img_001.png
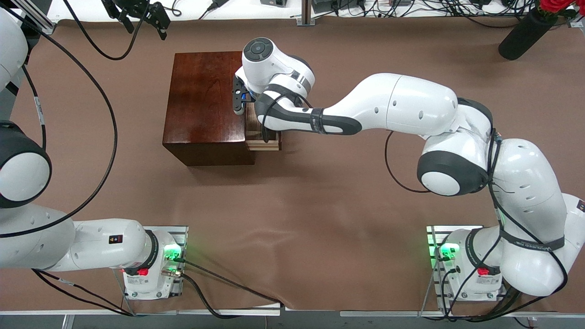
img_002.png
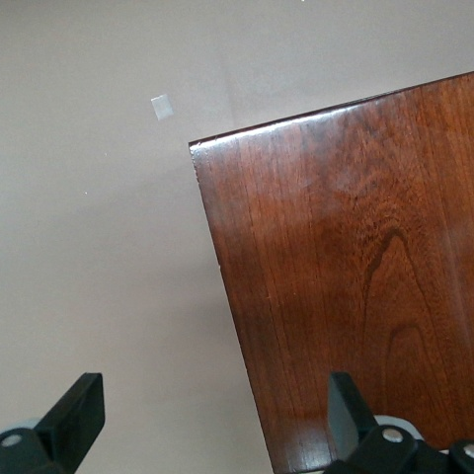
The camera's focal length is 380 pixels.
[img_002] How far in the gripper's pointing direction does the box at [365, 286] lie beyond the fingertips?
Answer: 18.2 centimeters
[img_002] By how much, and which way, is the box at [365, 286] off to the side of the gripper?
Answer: right 12.3 centimeters
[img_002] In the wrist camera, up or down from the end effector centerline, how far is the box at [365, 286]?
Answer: up 0.5 centimeters
